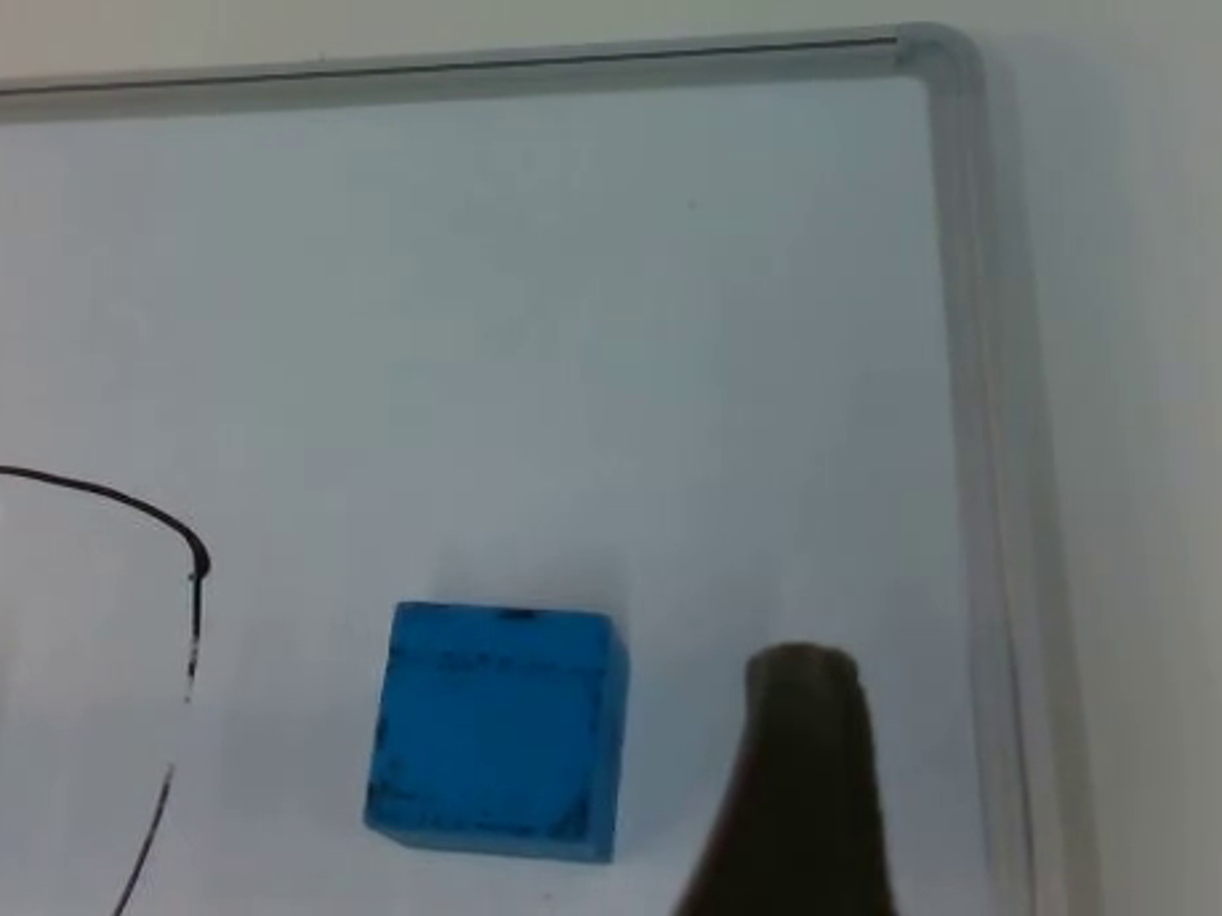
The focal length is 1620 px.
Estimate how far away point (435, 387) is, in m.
0.45
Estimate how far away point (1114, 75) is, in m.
0.47
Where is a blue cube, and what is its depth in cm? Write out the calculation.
Location: (504, 701)
Edge pixels: (487, 850), (508, 609)
Size in pixels = √((508 - 487)² + (850 - 609)²) = 242 px
True size ≈ 5.3 cm
Depth = focal length × true size / size in pixels = 1620 × 5.3 / 242 = 35.5 cm
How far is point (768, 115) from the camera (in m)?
0.48
